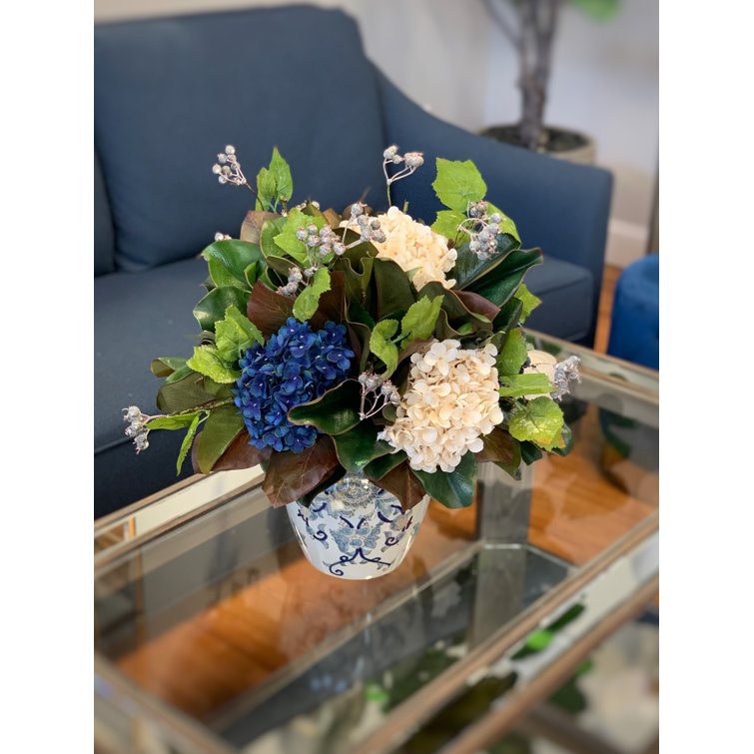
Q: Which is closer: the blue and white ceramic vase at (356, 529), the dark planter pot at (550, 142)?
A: blue and white ceramic vase
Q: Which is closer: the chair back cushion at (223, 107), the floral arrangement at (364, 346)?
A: floral arrangement
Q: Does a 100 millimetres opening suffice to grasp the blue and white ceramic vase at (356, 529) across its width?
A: No
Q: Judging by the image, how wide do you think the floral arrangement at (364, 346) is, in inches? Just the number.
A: 20.7
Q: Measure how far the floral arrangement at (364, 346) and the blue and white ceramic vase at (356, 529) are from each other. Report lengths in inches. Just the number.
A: 10.2
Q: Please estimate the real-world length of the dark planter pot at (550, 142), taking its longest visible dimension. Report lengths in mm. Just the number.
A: 315
